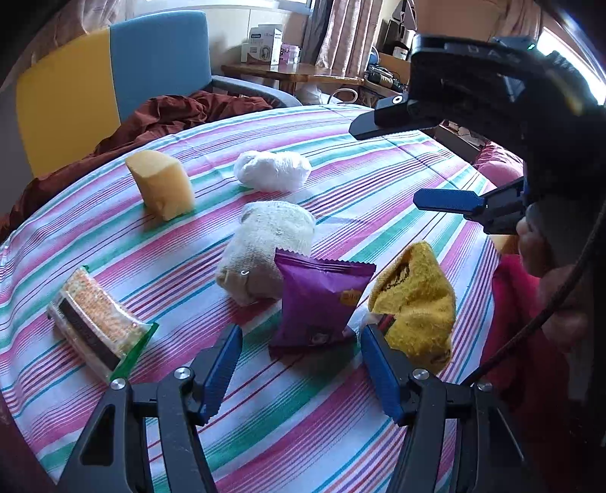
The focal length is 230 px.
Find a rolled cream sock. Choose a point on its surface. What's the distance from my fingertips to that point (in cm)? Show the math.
Where the fingertips would meet: pixel (300, 326), depth ≈ 13.1 cm
Rolled cream sock: pixel (265, 252), depth ≈ 13.4 cm
Ahead = object depth - fingertip depth = 13.4 - 13.1 = 0.3 cm
Right of the fingertips ≈ -2.0 cm
Down from the fingertips ≈ -4.2 cm
Distance = √(ahead² + right² + down²) = √(0.3² + (-2.0)² + (-4.2)²) = 4.7 cm
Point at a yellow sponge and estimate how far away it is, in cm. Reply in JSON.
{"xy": [161, 184], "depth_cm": 16.0}
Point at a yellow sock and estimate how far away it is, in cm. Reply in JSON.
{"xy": [415, 303], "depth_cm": 11.4}
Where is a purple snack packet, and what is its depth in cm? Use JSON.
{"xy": [320, 302], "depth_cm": 11.8}
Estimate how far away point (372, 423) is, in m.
0.12
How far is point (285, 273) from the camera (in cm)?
11.7
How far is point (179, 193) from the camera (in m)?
0.18
